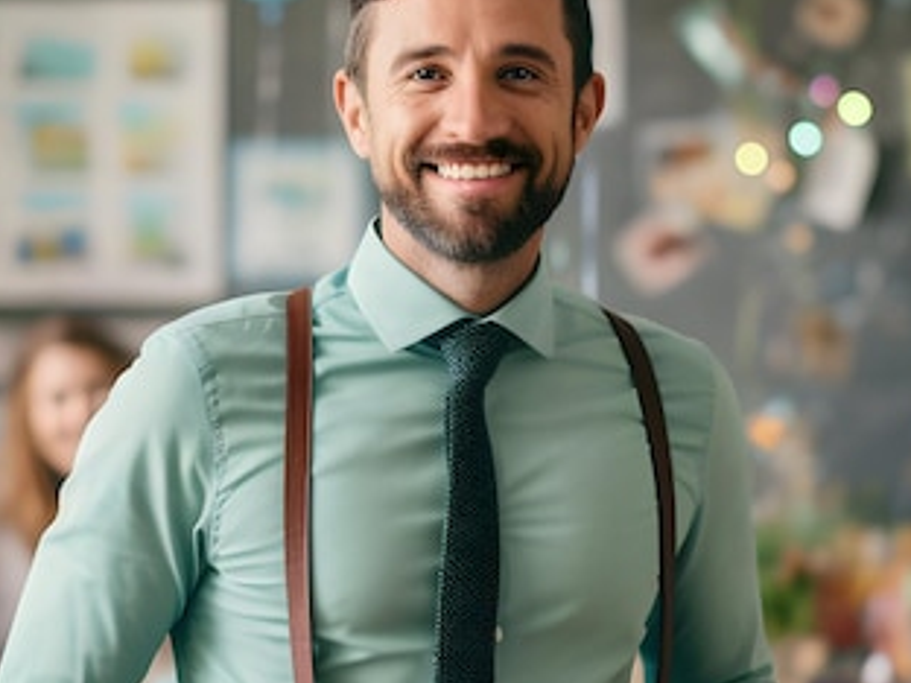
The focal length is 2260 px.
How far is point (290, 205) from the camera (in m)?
5.008
